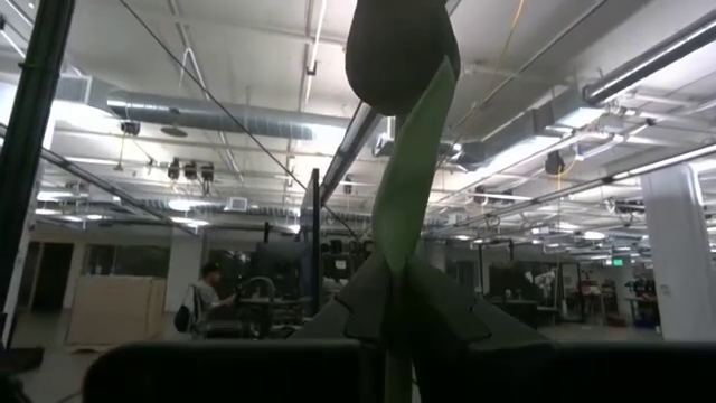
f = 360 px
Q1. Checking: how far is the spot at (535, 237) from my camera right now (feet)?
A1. 17.4 ft

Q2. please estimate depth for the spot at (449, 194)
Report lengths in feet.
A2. 17.2 ft

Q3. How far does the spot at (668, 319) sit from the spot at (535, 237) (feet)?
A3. 5.9 ft

